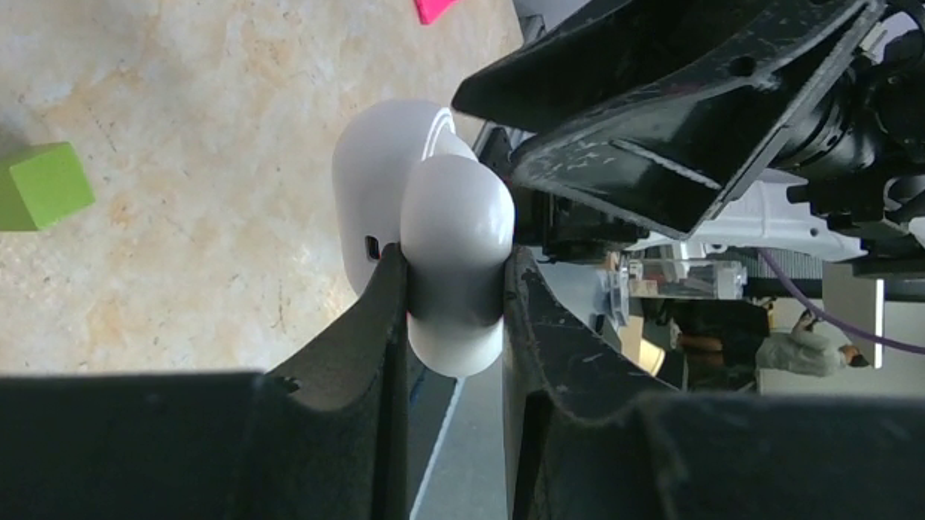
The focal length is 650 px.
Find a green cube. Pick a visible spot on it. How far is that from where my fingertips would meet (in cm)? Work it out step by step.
Where the fingertips would meet: pixel (463, 262), depth ≈ 14.9 cm
Green cube: pixel (33, 189), depth ≈ 22.7 cm
Forward = object depth - fingertip depth = 22.7 - 14.9 = 7.8 cm
Right of the fingertips ≈ -15.3 cm
Down from the fingertips ≈ -1.5 cm
Total distance = √(forward² + right² + down²) = √(7.8² + (-15.3)² + (-1.5)²) = 17.2 cm
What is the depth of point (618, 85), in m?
0.256
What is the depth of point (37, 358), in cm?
25.0
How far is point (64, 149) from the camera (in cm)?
23.7
